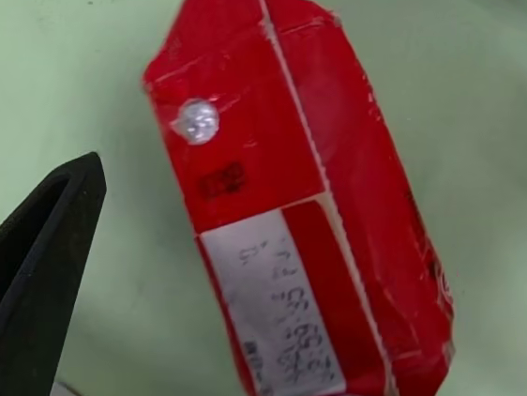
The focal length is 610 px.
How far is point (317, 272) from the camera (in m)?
0.08
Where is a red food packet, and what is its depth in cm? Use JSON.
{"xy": [320, 258], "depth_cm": 7.9}
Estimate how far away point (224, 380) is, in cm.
17.3
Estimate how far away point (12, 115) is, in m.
0.17
